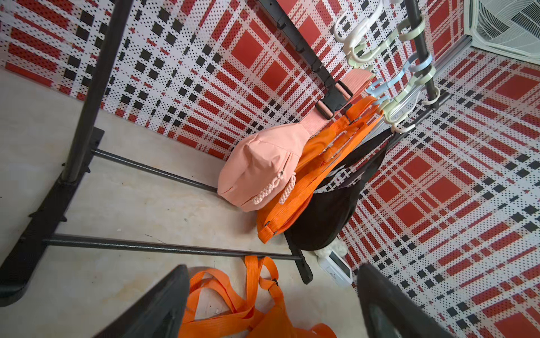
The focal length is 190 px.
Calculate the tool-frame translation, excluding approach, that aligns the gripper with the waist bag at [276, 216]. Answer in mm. 10 right, 225 down
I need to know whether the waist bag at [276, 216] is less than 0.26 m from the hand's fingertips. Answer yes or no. No.
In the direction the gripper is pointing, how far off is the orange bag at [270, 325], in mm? 135
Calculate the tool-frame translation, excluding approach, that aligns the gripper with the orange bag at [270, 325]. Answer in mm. 4 left, 333 down
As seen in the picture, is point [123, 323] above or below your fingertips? Below.
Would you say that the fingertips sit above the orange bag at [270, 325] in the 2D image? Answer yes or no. Yes.
